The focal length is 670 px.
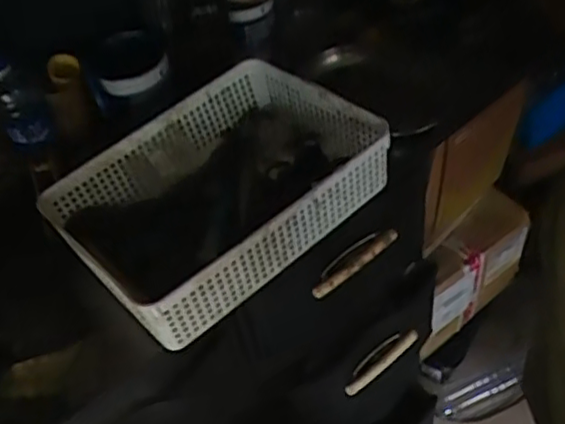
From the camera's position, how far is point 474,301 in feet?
4.359

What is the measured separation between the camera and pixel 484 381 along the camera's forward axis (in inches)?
58.18

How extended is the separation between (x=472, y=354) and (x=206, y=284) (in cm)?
98.8

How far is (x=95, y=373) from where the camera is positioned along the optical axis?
0.663m

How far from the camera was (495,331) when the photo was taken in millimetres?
1456

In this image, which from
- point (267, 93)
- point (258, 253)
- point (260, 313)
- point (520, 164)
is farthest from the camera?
point (520, 164)

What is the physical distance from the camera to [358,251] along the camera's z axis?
0.852 m

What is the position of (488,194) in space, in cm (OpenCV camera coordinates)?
(36.5, -3.1, 119.6)

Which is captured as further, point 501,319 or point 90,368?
point 501,319

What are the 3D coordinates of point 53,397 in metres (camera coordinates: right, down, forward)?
(-0.220, 0.178, 0.640)

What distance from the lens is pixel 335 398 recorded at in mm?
980

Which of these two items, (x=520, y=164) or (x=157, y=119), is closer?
(x=157, y=119)

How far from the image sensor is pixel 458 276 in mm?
1196

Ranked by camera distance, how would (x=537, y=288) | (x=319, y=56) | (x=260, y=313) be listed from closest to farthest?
1. (x=260, y=313)
2. (x=319, y=56)
3. (x=537, y=288)

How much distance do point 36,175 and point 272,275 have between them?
0.352 meters

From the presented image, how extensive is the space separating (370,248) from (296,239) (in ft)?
0.643

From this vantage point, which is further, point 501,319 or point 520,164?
point 501,319

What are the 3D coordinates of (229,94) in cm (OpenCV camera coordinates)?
(-6.8, -15.0, 85.6)

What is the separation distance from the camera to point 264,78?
86.3 centimetres

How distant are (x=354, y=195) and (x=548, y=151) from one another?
0.722 metres

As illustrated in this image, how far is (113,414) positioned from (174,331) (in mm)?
122

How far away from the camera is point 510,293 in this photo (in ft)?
4.708

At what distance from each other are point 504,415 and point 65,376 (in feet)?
3.504
